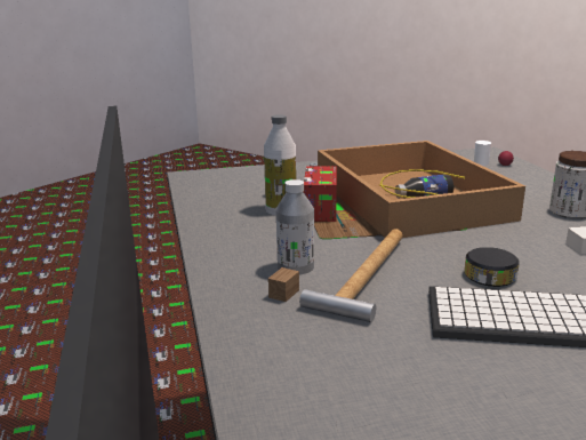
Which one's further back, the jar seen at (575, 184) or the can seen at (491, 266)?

The jar.

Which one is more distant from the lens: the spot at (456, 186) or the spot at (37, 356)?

The spot at (37, 356).

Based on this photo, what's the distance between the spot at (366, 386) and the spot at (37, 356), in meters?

1.875 meters.

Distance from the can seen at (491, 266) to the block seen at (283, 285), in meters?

0.329 meters.

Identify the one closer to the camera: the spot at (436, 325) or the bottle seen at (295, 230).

The spot at (436, 325).

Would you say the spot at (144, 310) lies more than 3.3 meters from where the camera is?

No.

